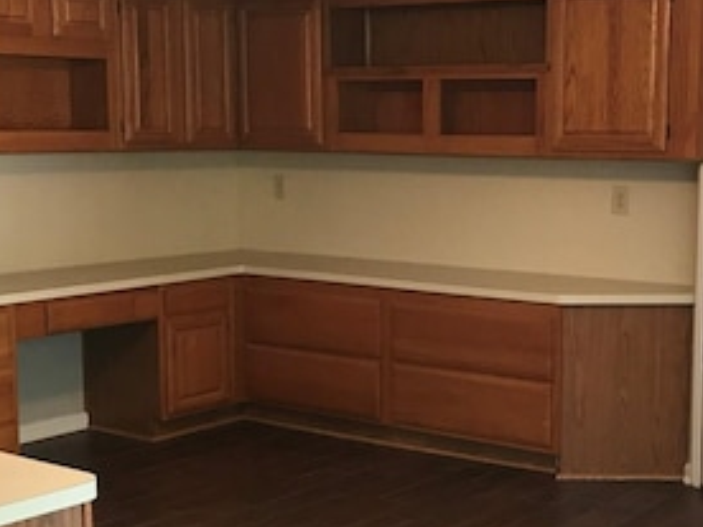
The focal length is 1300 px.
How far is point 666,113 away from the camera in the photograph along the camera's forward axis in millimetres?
5144

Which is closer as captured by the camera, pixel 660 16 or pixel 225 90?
pixel 660 16

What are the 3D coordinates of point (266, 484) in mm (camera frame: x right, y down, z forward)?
(-349, 915, 5379)

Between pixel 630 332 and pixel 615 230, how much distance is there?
23.3 inches

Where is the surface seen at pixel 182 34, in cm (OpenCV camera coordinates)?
(-79, -108, 626)

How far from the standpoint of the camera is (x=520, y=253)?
597 centimetres

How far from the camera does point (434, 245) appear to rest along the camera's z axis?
6286 millimetres

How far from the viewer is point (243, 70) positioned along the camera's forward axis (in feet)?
21.5

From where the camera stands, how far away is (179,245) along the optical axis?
22.1ft

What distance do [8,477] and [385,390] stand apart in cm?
339

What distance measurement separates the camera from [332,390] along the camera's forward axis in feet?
19.9

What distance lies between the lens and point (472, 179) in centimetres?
612

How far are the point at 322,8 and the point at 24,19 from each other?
138 centimetres

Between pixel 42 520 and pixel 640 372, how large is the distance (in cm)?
328

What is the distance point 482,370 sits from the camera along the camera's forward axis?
552 cm

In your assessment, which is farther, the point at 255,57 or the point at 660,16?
the point at 255,57

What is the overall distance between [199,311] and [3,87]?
4.31 feet

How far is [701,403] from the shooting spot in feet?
16.9

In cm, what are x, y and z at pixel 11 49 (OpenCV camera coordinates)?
(-139, -88, 554)

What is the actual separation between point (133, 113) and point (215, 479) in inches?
68.7

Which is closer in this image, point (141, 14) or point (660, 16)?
point (660, 16)
